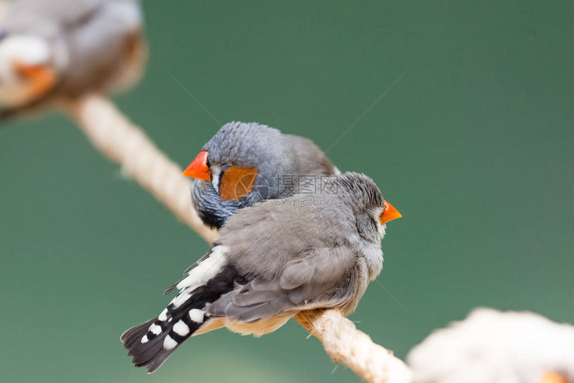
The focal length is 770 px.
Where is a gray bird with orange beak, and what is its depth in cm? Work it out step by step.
Location: (275, 267)
Edges: (127, 347), (389, 205)
Size in pixels = √((389 - 127)² + (347 - 205)²) = 298 px
True size ≈ 9.0 cm
Distance = focal length · true size / size in pixels = 770 · 9.0 / 298 = 23.3 cm
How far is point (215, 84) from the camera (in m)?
0.328
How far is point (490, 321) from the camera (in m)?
0.182
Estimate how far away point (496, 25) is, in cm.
31.5
